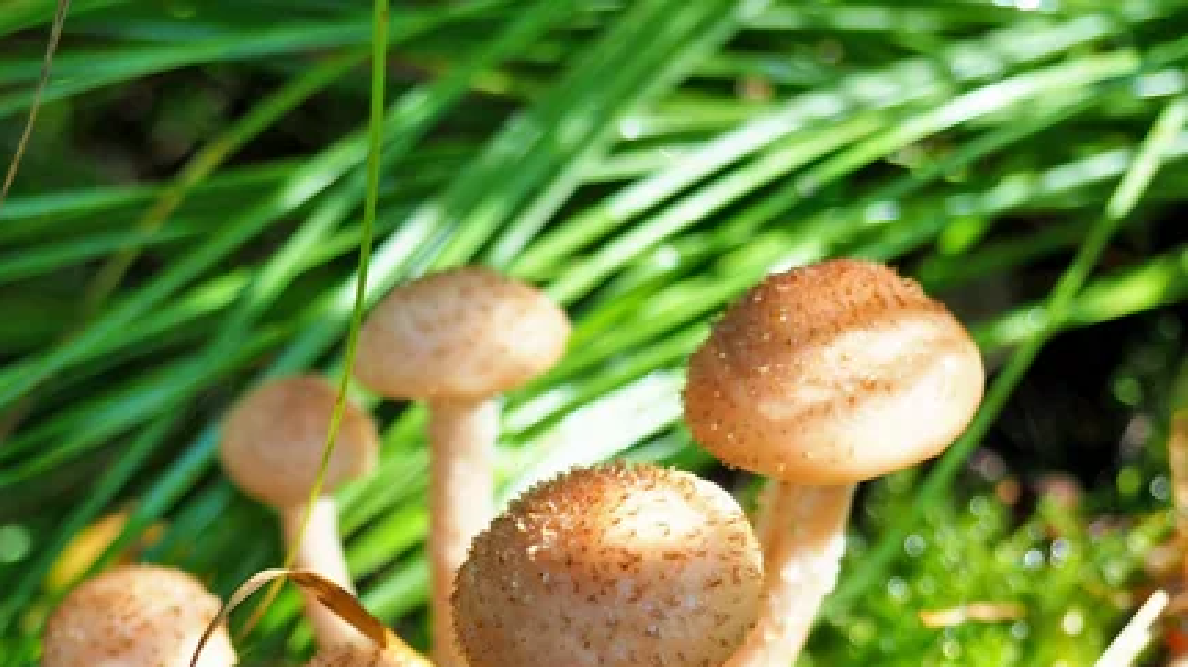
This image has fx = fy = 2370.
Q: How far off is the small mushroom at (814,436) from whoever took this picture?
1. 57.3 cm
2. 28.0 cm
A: 2. 28.0 cm
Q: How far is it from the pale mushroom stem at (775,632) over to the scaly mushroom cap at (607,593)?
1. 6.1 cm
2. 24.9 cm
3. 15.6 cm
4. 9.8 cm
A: 1. 6.1 cm
